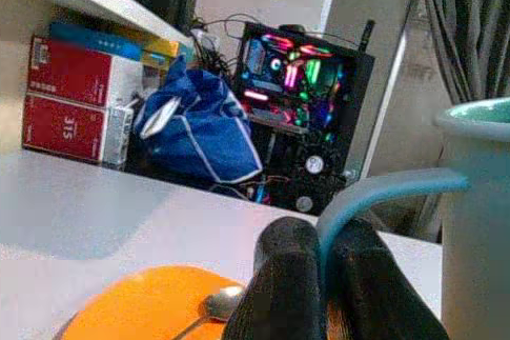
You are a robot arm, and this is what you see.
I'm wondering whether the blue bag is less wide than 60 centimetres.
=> yes
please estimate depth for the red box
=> 81.9 centimetres
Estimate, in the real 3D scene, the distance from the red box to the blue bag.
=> 24.2 centimetres
